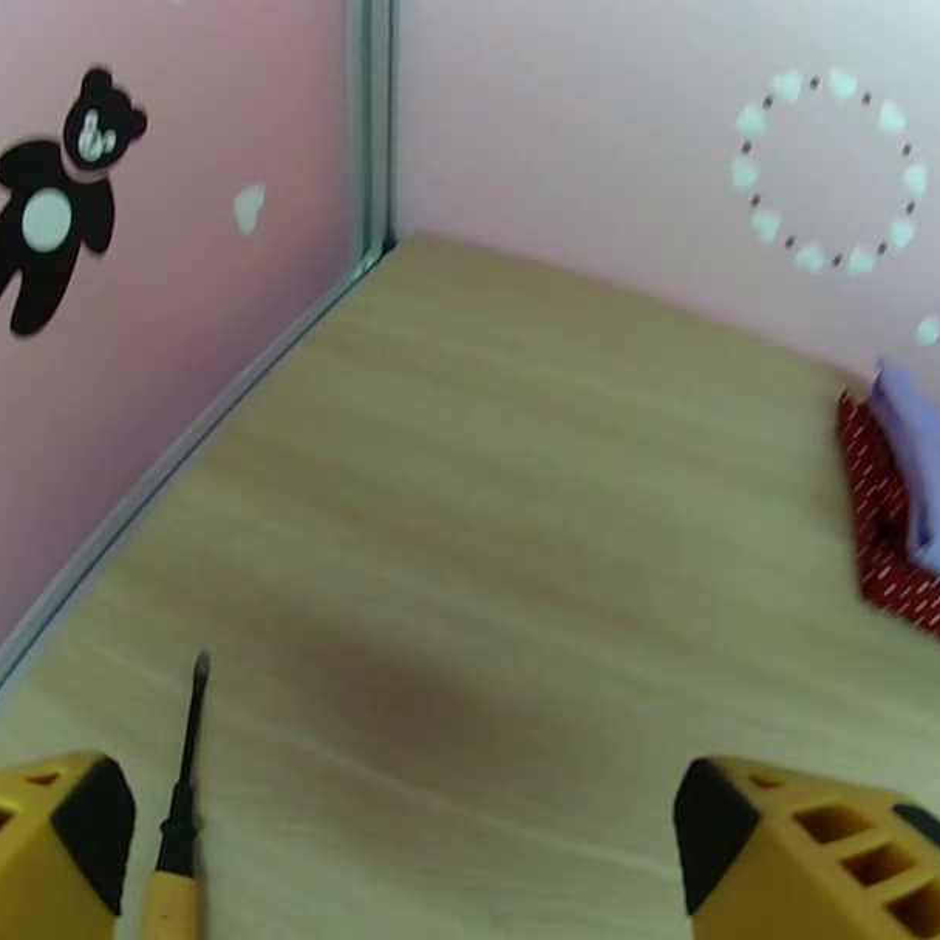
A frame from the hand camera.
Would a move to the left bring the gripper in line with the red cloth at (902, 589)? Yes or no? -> No
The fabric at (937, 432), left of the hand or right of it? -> right
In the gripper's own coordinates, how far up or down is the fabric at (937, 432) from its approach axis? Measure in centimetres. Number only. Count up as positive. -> -2.4
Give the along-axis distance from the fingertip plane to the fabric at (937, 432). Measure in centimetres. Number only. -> 22.4
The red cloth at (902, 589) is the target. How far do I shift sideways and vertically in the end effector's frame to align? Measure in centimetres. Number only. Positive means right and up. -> 28.3, -9.3
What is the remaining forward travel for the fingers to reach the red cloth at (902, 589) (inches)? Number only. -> 6.1
